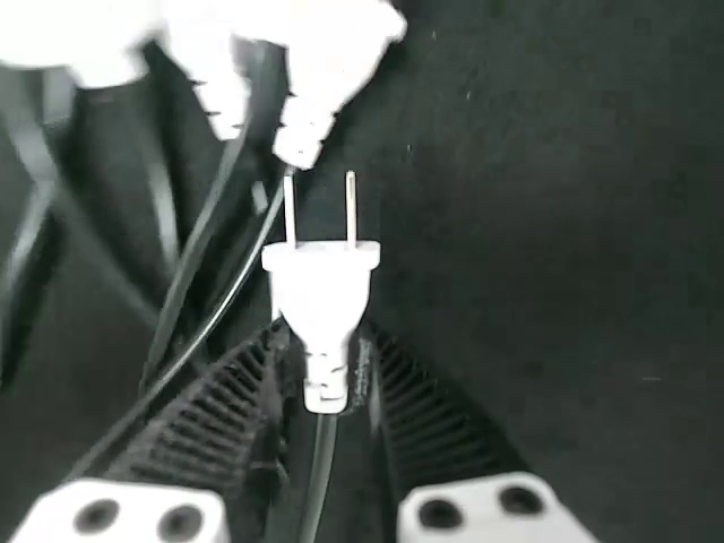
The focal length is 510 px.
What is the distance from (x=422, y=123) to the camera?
0.443 ft

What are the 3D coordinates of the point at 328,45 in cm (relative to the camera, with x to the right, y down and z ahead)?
(-0.6, -5.0, 11.7)

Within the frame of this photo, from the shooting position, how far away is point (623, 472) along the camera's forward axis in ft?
0.57

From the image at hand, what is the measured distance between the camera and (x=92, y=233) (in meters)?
0.15

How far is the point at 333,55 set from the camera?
0.12 meters

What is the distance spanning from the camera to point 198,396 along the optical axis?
100mm

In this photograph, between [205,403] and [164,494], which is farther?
[205,403]

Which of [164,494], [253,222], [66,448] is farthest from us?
[66,448]

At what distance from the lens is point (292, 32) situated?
0.12m

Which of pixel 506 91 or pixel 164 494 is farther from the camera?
pixel 506 91

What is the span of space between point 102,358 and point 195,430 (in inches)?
3.56

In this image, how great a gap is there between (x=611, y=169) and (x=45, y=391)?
0.612 ft

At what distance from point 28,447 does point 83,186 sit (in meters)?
0.10

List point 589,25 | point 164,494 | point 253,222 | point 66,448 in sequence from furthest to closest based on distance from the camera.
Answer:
point 66,448, point 253,222, point 589,25, point 164,494

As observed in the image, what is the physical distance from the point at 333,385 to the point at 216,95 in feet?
0.25

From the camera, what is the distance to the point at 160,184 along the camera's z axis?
0.14 metres

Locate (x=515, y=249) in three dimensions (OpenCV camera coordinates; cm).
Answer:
(4.6, -0.4, 14.7)

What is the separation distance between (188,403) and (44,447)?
11.8cm

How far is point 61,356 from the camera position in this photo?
0.542ft

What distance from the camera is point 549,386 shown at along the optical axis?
16.3 cm

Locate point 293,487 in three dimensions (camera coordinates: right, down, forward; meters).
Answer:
(-0.022, 0.078, 0.181)

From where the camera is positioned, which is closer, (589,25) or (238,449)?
(238,449)

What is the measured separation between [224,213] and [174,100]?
0.105 ft
